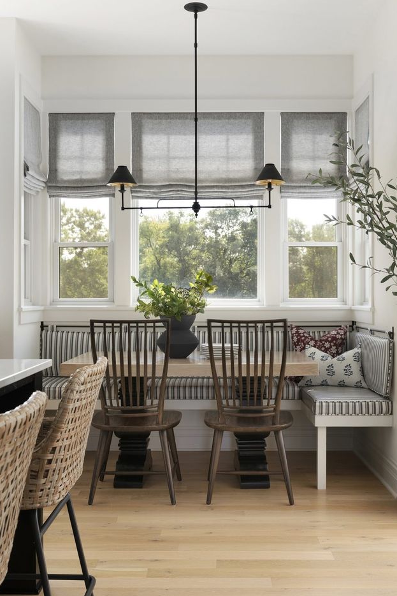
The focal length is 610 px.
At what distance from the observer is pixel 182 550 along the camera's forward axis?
110 inches

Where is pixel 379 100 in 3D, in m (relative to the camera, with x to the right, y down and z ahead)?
(1.20, -1.31, 4.02)

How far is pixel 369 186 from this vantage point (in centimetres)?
322

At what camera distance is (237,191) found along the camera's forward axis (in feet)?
15.6

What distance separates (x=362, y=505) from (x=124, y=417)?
1437 mm

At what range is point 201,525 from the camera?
3.11 m

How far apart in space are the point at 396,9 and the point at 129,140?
2.14 metres

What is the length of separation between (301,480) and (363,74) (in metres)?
2.91

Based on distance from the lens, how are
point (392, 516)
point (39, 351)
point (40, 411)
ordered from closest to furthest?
point (40, 411) → point (392, 516) → point (39, 351)

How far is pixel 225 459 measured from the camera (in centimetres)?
443

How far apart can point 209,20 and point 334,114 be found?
1.25m

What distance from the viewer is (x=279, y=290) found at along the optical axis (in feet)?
15.7

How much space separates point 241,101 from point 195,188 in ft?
2.97

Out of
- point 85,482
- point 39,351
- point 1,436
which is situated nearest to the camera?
point 1,436

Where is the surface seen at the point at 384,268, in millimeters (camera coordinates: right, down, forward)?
(1182, -188, 3849)

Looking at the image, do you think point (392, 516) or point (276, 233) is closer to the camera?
point (392, 516)

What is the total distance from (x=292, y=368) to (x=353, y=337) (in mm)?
1137

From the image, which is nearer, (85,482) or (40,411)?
(40,411)

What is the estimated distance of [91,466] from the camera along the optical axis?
14.0 ft

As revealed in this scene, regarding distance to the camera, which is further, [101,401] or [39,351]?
[39,351]

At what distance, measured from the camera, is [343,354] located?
422 cm

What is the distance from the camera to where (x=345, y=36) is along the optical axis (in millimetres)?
4415

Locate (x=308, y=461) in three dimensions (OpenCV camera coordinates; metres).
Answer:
(0.79, 1.17, 4.37)
